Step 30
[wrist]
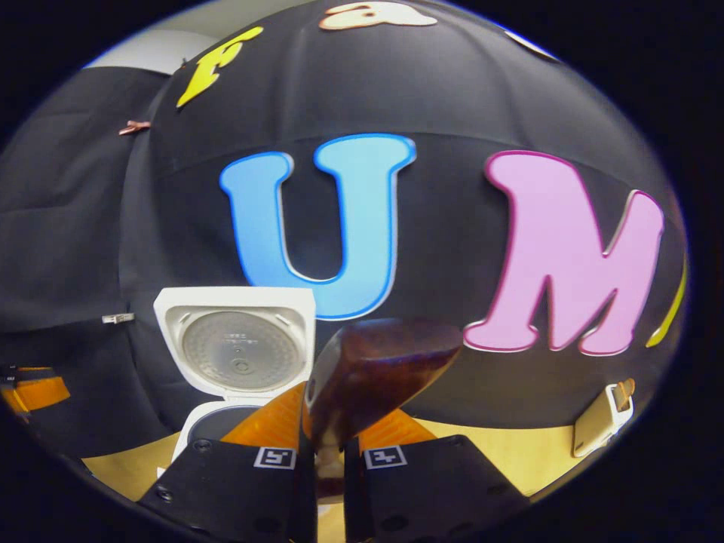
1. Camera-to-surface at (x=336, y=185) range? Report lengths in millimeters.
290
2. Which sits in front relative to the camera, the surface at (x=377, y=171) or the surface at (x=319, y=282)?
surface at (x=377, y=171)
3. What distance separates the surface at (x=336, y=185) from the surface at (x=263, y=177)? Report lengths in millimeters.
110
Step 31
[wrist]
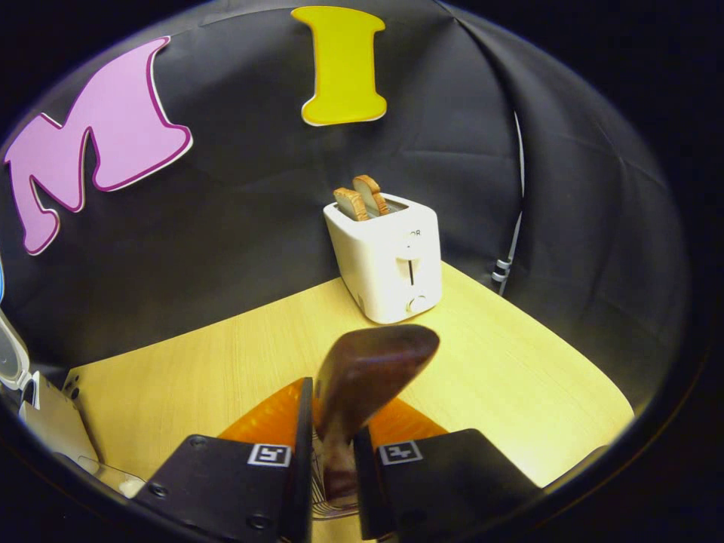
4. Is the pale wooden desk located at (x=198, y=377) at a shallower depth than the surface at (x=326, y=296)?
yes
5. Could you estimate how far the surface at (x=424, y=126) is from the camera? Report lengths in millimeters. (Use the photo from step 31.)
371
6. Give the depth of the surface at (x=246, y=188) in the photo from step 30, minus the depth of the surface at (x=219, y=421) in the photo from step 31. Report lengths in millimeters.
90
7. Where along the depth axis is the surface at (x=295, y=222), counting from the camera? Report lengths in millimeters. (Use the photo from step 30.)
324
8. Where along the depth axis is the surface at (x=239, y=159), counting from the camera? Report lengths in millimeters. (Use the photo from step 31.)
270
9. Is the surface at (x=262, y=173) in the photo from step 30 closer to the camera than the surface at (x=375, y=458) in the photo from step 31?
no
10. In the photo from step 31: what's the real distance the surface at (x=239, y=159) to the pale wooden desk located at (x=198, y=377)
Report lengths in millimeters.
383
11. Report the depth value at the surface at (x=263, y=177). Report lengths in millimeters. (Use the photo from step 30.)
301
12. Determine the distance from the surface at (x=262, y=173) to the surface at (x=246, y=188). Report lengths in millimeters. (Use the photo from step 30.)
38
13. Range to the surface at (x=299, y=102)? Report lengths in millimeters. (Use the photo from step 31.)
261
